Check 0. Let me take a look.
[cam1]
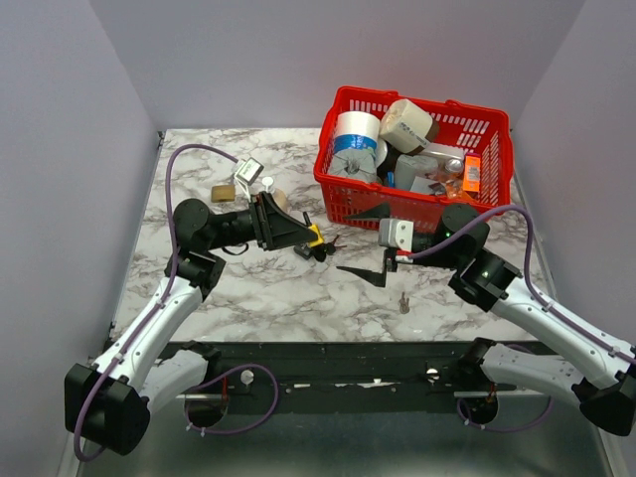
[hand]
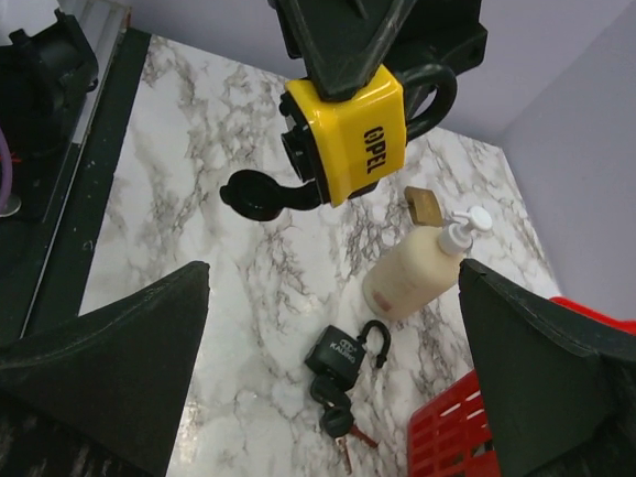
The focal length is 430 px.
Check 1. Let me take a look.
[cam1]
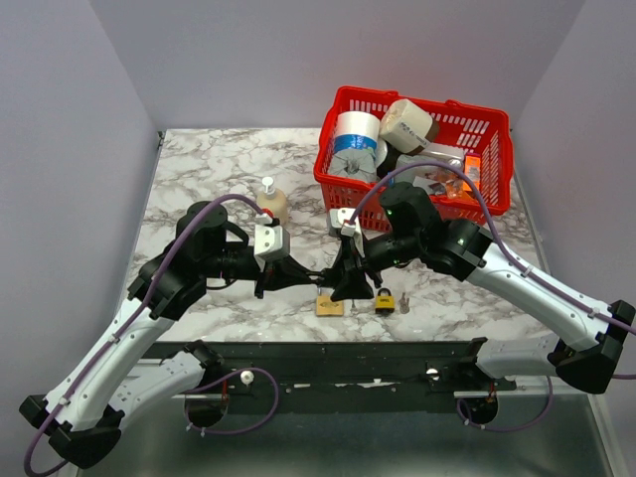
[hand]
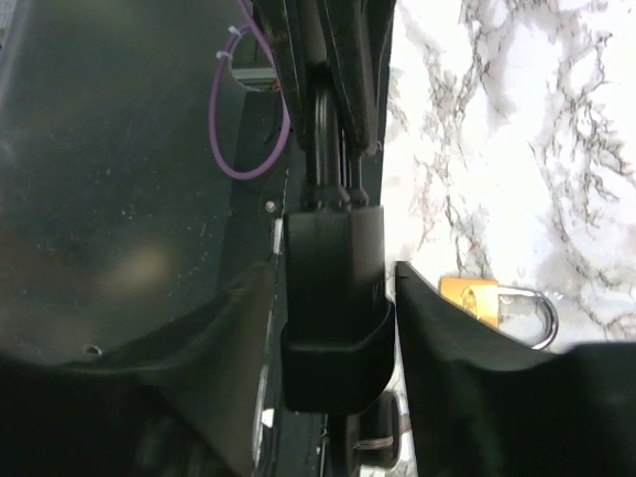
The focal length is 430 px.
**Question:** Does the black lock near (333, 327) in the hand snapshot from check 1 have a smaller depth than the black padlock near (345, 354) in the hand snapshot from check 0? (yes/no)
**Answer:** Yes

